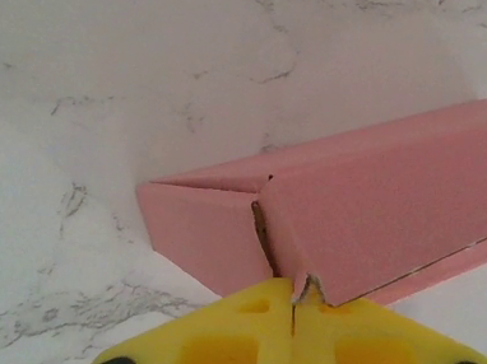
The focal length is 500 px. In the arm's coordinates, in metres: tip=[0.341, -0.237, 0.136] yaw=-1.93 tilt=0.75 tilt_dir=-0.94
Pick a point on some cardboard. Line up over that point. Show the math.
Cardboard: pixel (383, 211)
Where the gripper would land: (203, 268)
Gap right in the picture ≈ 0.015 m
Gap up in the picture ≈ 0.019 m
Picture right, in the arm's axes = (cos(yaw), sin(yaw)) = (cos(-1.93), sin(-1.93)) = (-0.352, -0.936)
Picture up, in the arm's axes = (-sin(yaw), cos(yaw)) = (0.936, -0.352)
Move = gap right × picture right + gap up × picture up = 0.015 × (-0.352, -0.936) + 0.019 × (0.936, -0.352) = (0.013, -0.021) m
New position = tip + move = (0.341, -0.237) + (0.013, -0.021) = (0.354, -0.258) m
Distance to move = √(0.013² + (-0.021)²) = 0.025 m
Lined up before moving (within 0.02 m)? 0.025 ≥ 0.02, so no
